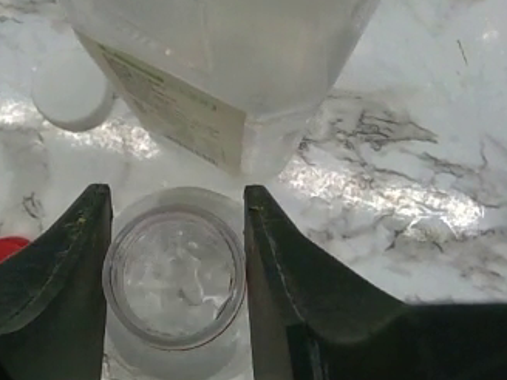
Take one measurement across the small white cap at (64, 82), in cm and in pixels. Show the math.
Real span: about 4.3 cm
Edge pixels: (48, 57), (93, 125)
Apparent span = sqrt((93 - 48)^2 + (125 - 57)^2) = 82 px
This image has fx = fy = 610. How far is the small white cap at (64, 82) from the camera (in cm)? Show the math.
Distance = focal length * real span / apparent span = 610 * 4.3 / 82 = 32.0 cm
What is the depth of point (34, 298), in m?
0.082
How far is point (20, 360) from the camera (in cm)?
7.0
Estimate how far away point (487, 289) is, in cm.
28.6
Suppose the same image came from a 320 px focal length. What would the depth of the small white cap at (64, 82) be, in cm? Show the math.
Distance = focal length * real span / apparent span = 320 * 4.3 / 82 = 16.8 cm
